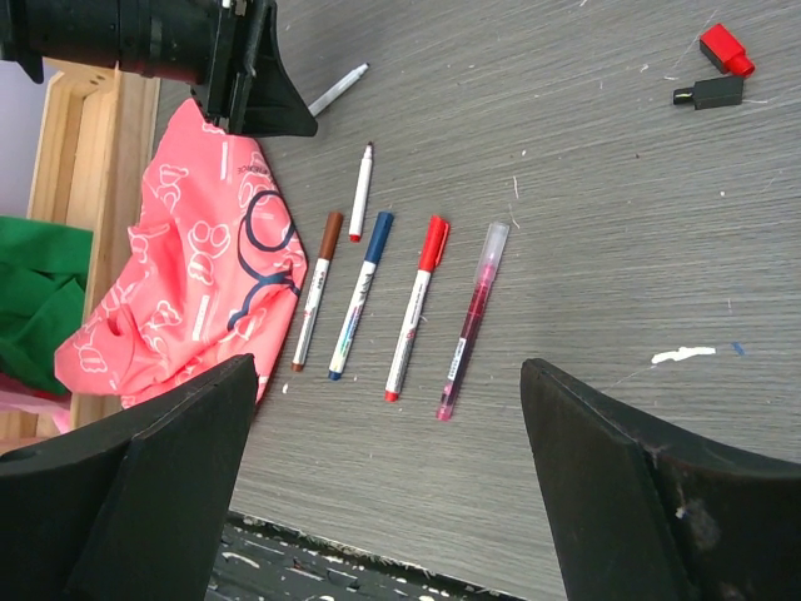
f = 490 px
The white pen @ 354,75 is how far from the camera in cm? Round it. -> 44 cm
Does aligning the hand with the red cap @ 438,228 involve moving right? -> yes
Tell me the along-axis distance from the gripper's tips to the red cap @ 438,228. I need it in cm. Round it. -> 19 cm
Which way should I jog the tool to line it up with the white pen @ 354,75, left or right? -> left
